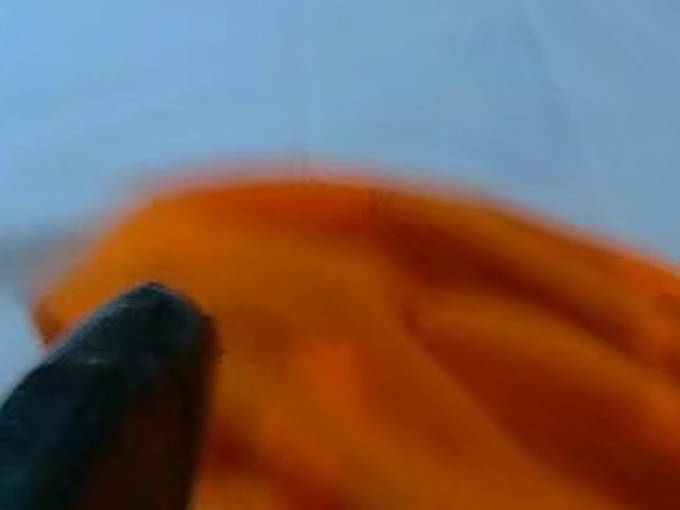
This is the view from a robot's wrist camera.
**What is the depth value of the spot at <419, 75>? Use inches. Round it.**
14 inches

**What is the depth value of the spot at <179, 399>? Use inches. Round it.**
4 inches

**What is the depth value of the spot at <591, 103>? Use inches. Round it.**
15 inches

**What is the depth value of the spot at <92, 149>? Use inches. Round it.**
11 inches

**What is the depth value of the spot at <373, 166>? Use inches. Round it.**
12 inches

